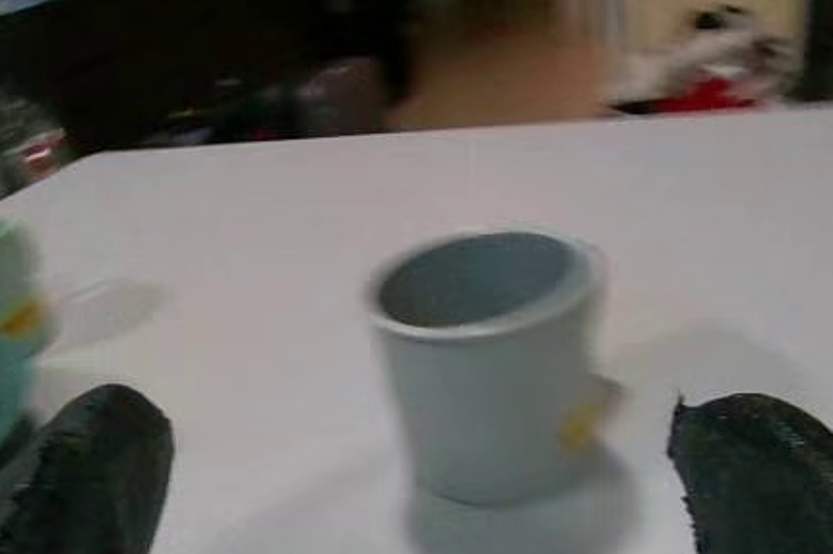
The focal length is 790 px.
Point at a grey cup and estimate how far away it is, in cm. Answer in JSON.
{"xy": [491, 359], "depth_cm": 25.3}
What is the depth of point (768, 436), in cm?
8.1
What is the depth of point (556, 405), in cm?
27.1
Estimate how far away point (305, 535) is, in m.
0.304
